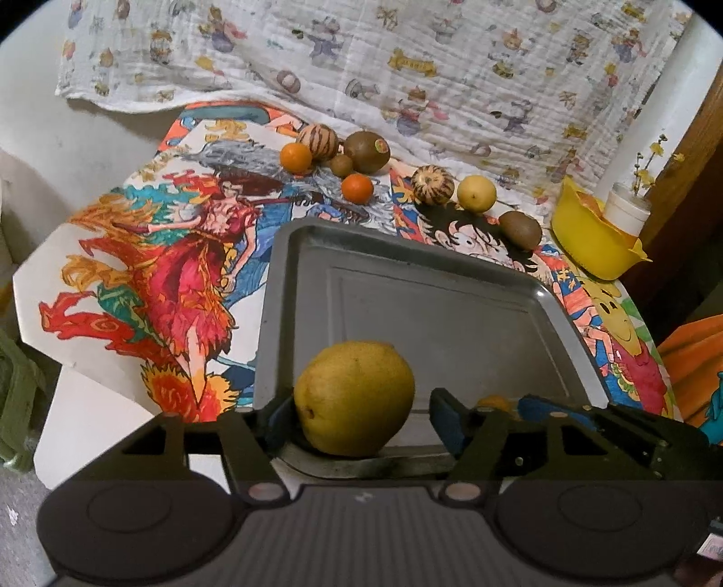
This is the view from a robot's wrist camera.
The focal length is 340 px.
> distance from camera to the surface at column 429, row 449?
Maybe 18.4cm.
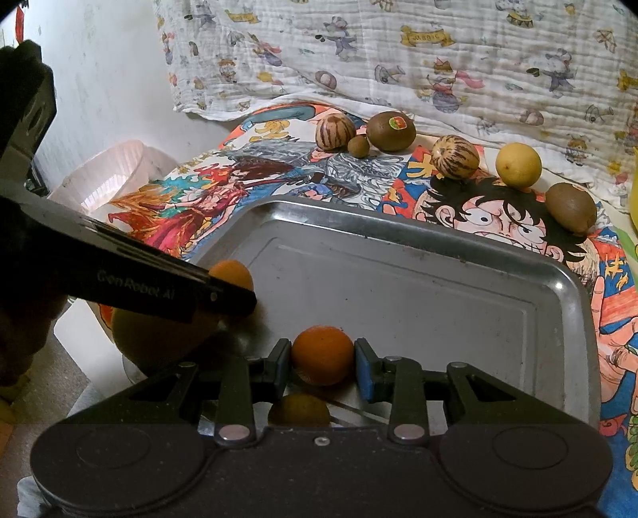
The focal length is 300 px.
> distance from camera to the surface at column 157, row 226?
Maybe 27.2cm.
